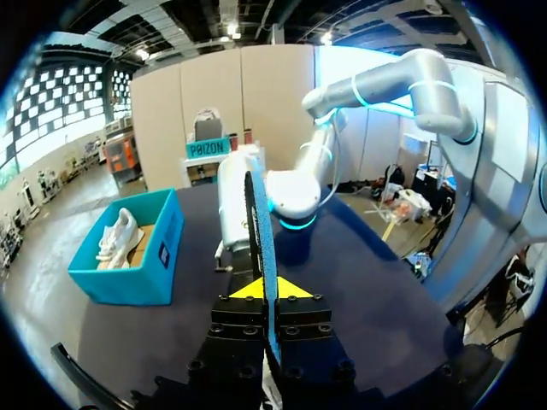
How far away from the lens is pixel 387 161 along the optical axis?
2329 mm

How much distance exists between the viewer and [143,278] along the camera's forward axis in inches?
10.88

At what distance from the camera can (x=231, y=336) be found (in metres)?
0.065

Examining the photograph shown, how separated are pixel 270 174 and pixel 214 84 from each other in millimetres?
1935

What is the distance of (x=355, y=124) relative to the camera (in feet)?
6.538

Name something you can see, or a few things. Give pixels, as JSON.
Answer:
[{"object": "insole", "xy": [261, 231]}]

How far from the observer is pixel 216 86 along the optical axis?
63.97 inches

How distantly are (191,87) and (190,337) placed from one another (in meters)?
2.281

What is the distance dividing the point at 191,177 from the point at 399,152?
9.812 ft

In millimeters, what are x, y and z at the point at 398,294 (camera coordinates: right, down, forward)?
(323, 216, 339)

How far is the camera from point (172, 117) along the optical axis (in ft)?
5.794

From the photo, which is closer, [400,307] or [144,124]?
[400,307]

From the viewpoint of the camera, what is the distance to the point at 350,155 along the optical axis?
7.382 ft

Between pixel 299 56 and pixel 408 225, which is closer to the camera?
pixel 299 56

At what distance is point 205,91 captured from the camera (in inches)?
64.85

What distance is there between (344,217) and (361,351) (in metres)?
0.468

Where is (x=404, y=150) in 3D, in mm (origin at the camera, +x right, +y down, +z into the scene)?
(2103, -930, 2189)

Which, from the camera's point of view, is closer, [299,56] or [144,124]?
[299,56]
